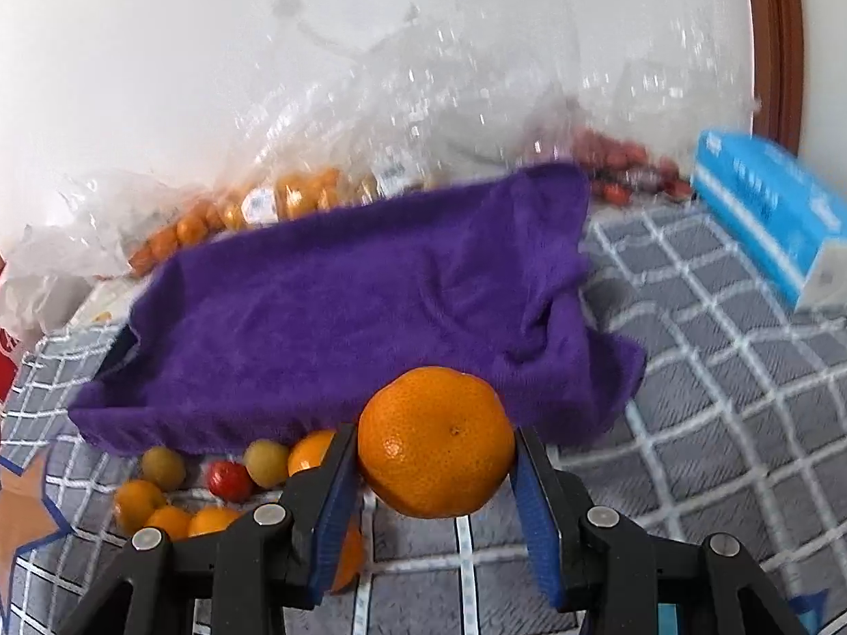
**Question:** If the small red fruit located at [229, 479] stays put and the blue tissue pack located at [794, 255] is nudged sideways toward it, is the blue tissue pack located at [794, 255] nudged left or right?
**Answer:** left

**Question:** Seen from the camera, in which direction would pushing the small red fruit located at [229, 479] sideways first bring it nearer to the large orange located at [434, 436]: right or left?
**Answer:** right

**Question:** Imagine walking toward the camera from a point far beyond both objects along its line of sight. Which would you reach second, the blue tissue pack located at [794, 255] or the large orange located at [434, 436]?
**Answer:** the large orange

**Question:** Assuming grippers parked at each side edge of the image and the closer one picks things up, will the left gripper pick up the grey checked cloth located at [760, 430]?
**Answer:** no

